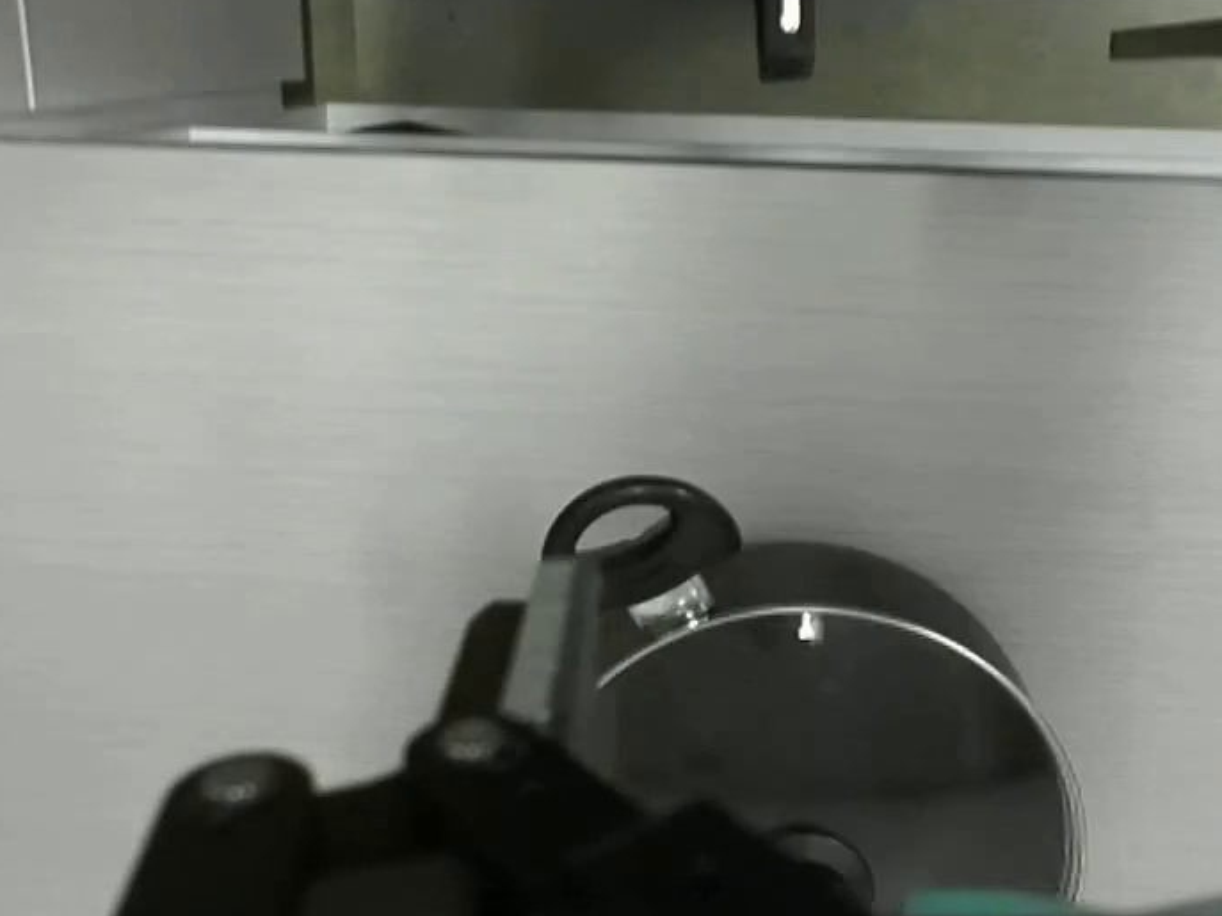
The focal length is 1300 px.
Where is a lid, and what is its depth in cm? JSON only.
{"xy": [815, 715], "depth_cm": 55.4}
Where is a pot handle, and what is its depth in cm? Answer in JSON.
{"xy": [689, 543], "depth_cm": 53.3}
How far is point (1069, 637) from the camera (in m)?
0.657
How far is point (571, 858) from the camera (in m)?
0.096
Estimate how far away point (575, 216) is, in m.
0.602
